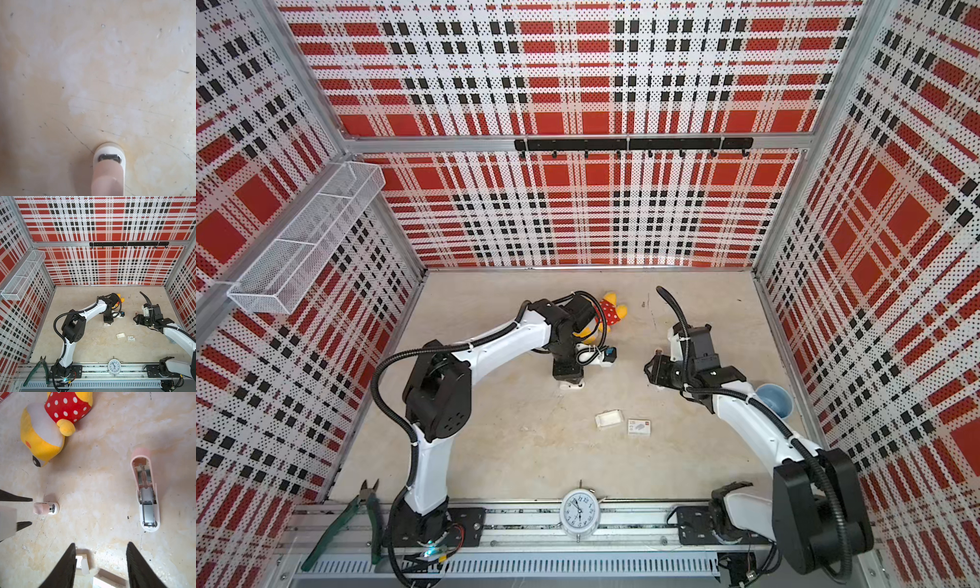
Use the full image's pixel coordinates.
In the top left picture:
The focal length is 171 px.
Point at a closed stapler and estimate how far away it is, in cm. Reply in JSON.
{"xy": [108, 190], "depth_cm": 11.2}
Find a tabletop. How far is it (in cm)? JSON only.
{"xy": [178, 169], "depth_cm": 15.2}
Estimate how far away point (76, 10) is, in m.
0.12
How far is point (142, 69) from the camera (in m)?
0.13
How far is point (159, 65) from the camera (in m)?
0.13
